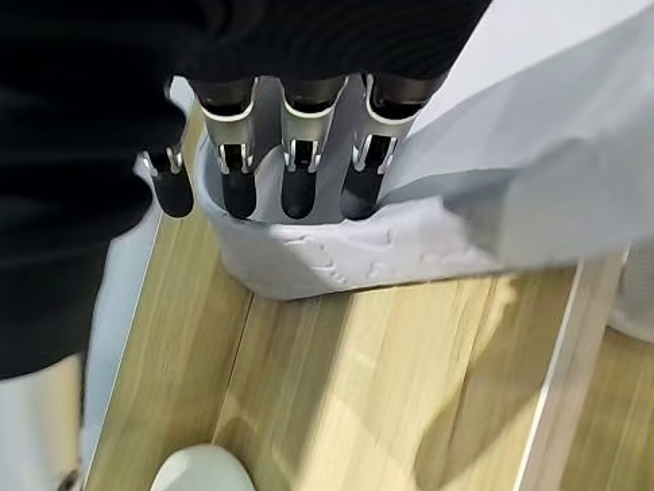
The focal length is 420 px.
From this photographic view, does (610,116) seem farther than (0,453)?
Yes

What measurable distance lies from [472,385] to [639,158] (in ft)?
0.250

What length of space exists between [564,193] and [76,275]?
11.4 centimetres

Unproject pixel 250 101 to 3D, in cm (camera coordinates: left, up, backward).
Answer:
(2.4, 4.3, -13.2)

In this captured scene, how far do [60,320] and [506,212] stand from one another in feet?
0.363

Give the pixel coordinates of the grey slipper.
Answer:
(402, 243)

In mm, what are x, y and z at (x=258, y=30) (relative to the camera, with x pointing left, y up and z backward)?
(11, 33, -69)

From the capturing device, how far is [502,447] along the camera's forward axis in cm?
12.8

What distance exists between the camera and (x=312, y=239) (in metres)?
0.165

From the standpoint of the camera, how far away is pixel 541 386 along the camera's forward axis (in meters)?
0.127

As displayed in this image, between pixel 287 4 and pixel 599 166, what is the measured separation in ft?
0.289

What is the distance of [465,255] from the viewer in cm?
14.1

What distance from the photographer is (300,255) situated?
180 millimetres

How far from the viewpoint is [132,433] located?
0.306 m

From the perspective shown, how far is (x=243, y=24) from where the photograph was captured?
64mm

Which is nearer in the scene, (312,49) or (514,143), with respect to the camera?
(312,49)

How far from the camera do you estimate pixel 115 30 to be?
0.158 ft

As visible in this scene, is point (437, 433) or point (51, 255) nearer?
point (51, 255)
